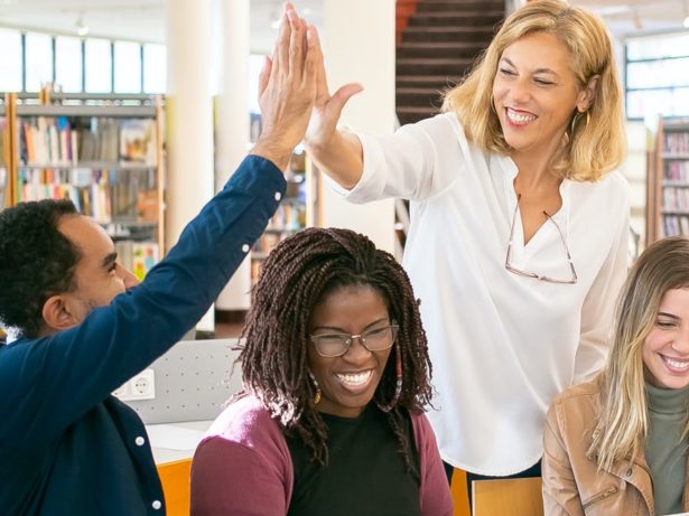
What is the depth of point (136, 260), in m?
9.211
